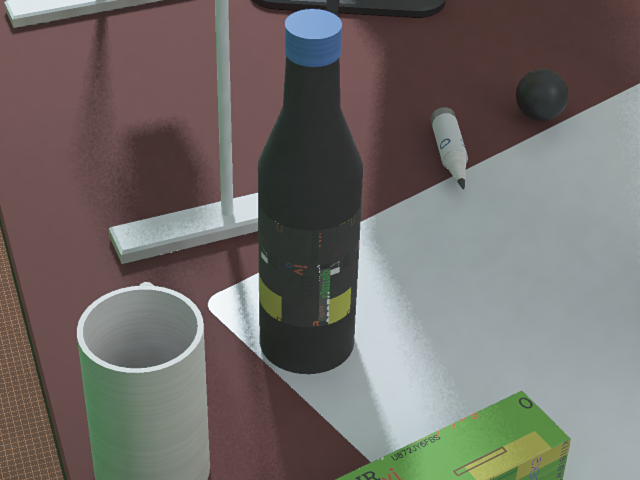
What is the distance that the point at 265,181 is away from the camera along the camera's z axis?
2.558ft

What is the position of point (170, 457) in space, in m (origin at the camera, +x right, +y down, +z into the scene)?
(-0.080, 0.117, 0.749)

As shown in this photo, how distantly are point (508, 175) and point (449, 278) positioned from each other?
12.5 cm

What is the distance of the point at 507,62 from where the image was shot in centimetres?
113.5

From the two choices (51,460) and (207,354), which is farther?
(51,460)

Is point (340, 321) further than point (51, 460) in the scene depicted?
No

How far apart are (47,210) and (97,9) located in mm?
264

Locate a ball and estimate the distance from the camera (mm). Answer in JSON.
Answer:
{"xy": [542, 94], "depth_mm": 1043}

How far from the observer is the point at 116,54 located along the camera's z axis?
3.713 ft

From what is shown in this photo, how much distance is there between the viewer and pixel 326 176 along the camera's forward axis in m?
0.767

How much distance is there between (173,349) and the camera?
775 mm

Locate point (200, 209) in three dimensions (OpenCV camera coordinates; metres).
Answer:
(-0.082, -0.021, 0.962)

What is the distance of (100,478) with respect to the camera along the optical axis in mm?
775

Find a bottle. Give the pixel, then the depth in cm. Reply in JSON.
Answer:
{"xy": [309, 208], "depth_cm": 77.5}

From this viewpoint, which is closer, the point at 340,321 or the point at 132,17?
the point at 340,321

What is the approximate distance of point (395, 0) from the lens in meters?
1.187

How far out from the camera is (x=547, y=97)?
1044mm

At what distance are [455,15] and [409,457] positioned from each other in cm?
53.6

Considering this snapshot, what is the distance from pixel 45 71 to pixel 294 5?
0.722 feet
